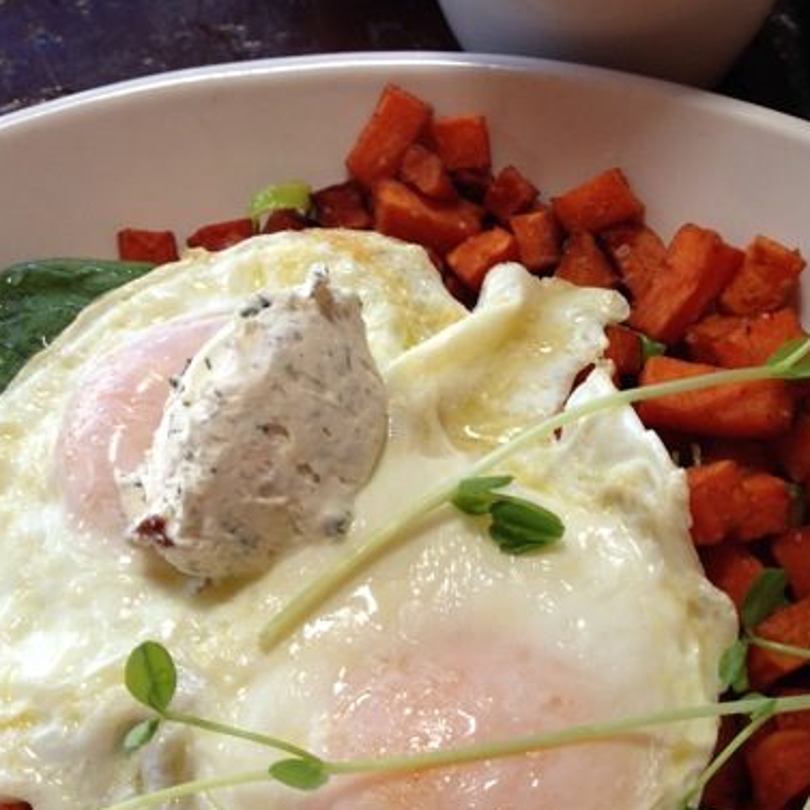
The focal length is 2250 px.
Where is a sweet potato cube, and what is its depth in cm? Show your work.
Location: (716, 402)
Edges: (641, 383), (791, 415)
Apparent span = √((791 − 641)² + (415 − 383)²) = 153 px
Real span ≈ 2.3 cm
Depth = focal length × real span ÷ apparent span = 2250 × 2.3 ÷ 153 = 33.8 cm
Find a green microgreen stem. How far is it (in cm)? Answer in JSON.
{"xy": [581, 729], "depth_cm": 30.5}
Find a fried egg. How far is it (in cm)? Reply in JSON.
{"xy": [353, 658], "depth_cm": 31.1}
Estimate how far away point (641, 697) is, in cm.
31.4
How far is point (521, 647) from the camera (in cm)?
31.3
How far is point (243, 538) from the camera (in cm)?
31.4
